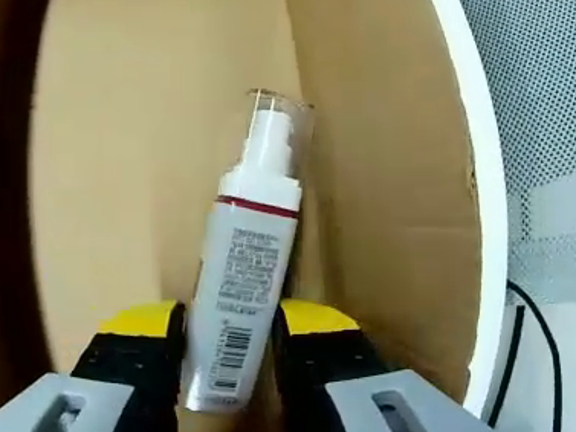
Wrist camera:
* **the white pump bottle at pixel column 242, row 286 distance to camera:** 10cm
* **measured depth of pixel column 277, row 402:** 14cm
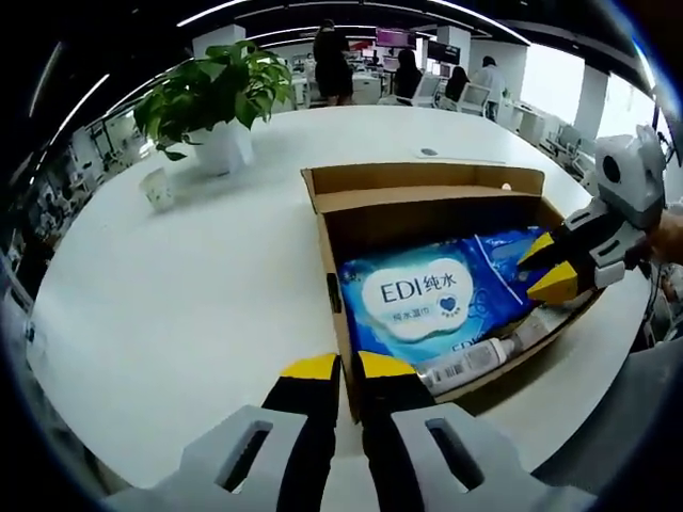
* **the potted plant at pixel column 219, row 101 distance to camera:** 29cm
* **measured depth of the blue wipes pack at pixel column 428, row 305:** 19cm
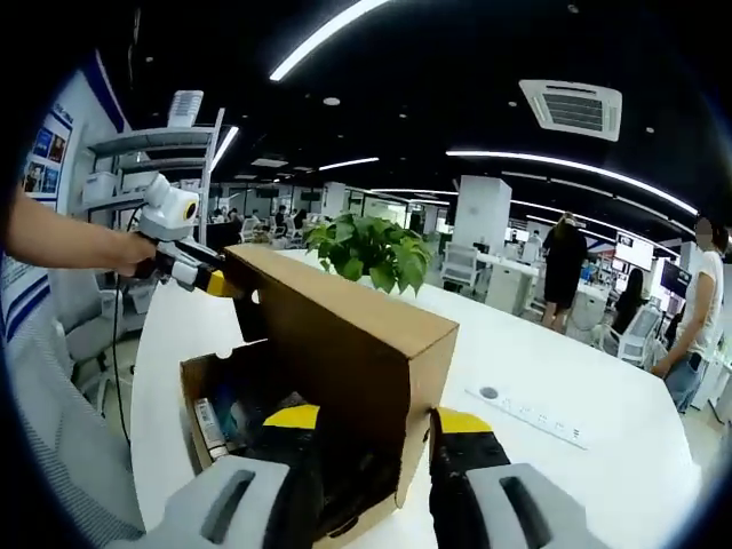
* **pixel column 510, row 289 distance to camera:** 275cm
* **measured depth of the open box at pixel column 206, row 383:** 28cm
